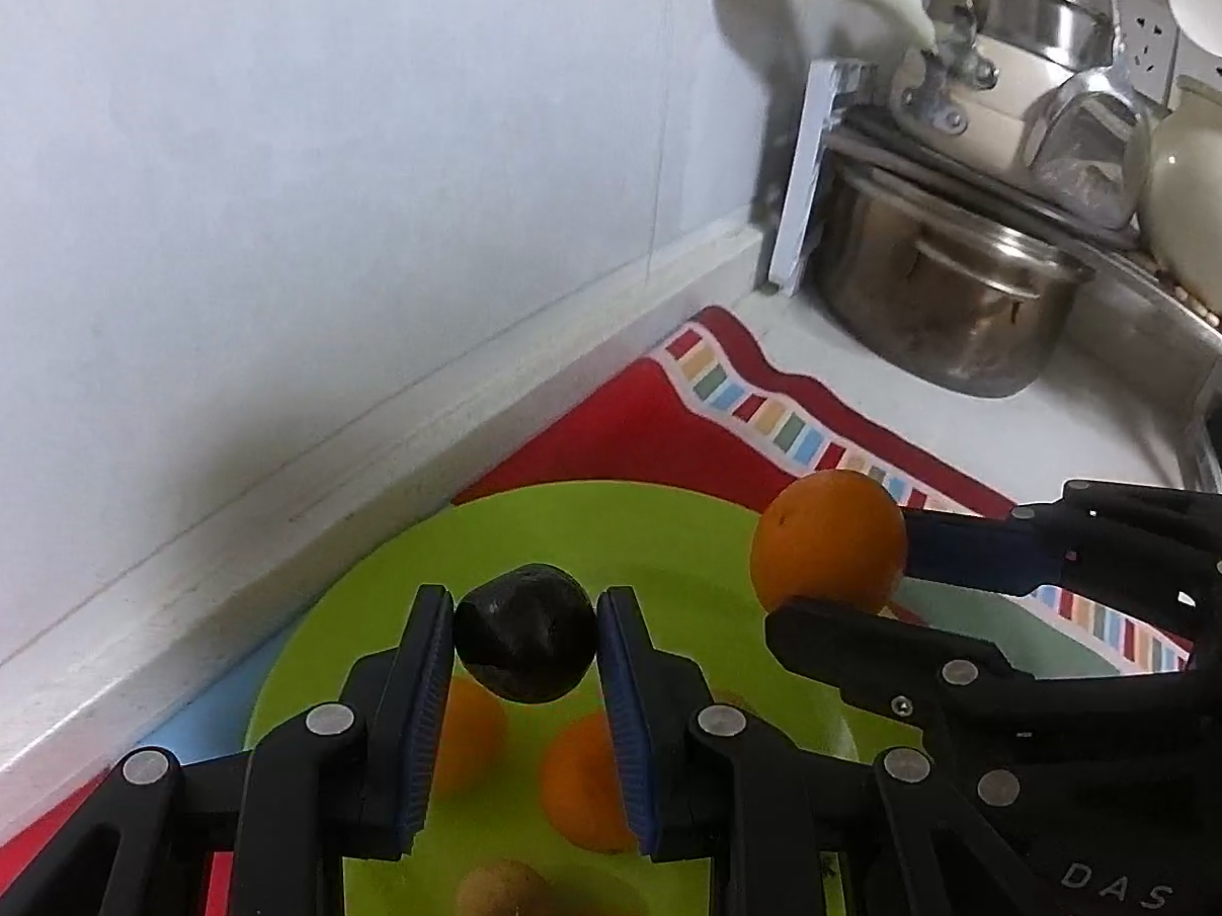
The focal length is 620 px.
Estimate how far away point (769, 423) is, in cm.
28.5
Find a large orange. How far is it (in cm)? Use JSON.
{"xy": [827, 542], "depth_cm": 12.3}
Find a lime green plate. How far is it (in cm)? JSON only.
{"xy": [633, 550], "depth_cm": 21.6}
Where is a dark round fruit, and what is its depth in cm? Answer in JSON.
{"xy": [525, 646], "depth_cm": 10.9}
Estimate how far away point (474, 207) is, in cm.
19.3
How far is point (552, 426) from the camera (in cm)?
26.0
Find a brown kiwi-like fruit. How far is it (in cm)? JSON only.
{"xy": [506, 909], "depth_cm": 11.8}
